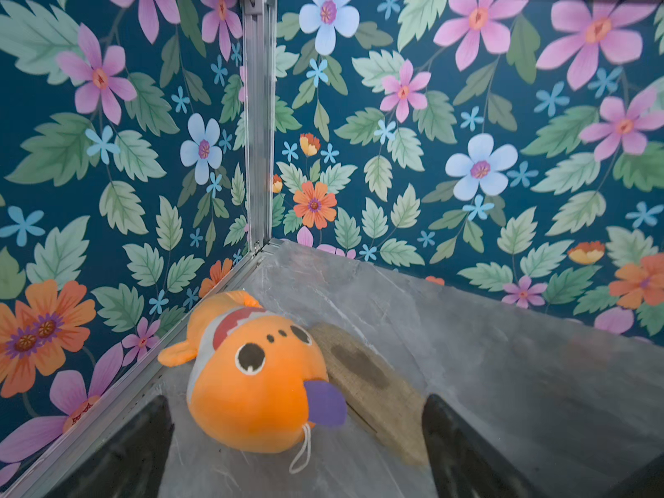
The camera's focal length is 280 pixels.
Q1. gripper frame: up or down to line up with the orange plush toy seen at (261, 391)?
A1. Move down.

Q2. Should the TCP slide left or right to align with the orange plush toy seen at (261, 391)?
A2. My answer: left.

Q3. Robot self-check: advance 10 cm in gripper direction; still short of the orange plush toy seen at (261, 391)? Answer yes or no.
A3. no

